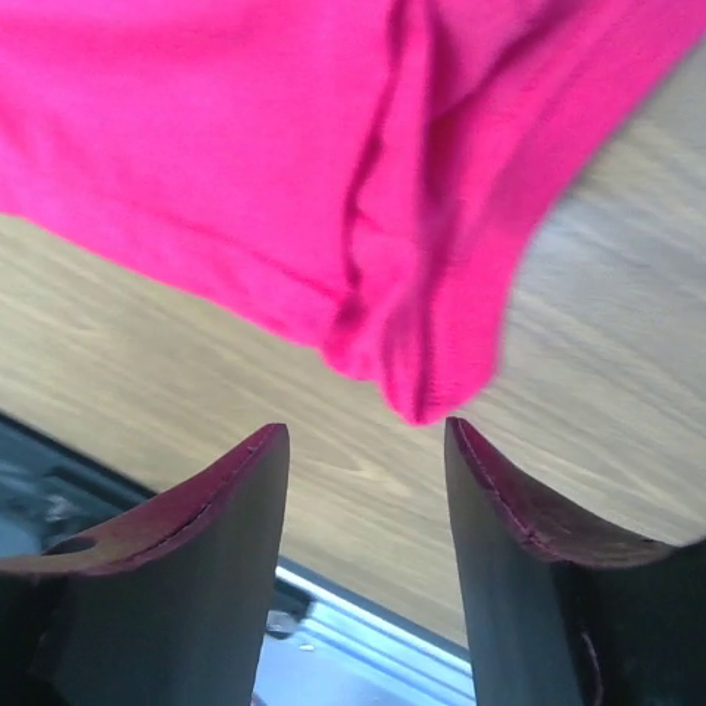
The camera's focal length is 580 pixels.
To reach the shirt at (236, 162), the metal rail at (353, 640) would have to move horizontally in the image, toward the left.
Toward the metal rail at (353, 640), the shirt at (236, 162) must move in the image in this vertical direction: down.
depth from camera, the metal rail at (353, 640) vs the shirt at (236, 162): farther
